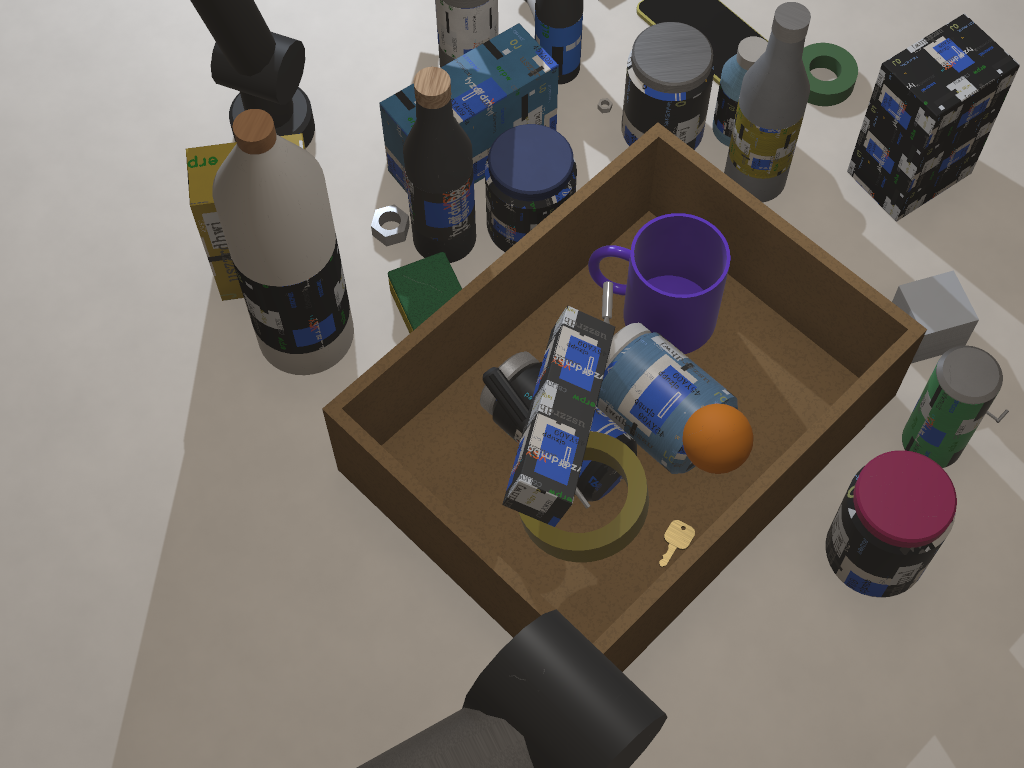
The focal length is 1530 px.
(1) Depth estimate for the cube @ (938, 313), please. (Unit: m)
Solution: 1.35 metres
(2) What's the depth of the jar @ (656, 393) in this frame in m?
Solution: 1.27 metres
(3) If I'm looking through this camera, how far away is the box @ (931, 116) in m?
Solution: 1.31 metres
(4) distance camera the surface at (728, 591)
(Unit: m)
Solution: 1.28 metres
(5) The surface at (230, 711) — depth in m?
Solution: 1.24 metres
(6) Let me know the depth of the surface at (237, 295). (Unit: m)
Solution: 1.41 metres
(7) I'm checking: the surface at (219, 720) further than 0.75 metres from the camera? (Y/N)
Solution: Y
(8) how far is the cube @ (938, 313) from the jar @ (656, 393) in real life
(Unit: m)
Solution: 0.27 metres
